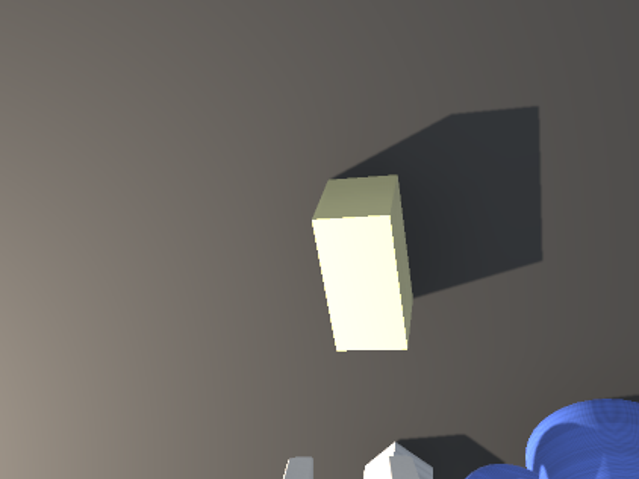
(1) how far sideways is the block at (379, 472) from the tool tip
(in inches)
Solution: My estimate is 0.7 in right.
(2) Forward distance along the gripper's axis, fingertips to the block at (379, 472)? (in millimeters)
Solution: 116 mm along the approach axis.
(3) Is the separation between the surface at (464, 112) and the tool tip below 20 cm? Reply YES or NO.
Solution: YES
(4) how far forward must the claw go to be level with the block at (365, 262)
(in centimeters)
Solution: Around 9.2 cm to go.
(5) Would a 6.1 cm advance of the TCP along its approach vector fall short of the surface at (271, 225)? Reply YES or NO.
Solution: YES
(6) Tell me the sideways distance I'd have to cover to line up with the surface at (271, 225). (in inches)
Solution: 1.2 in left, approximately.
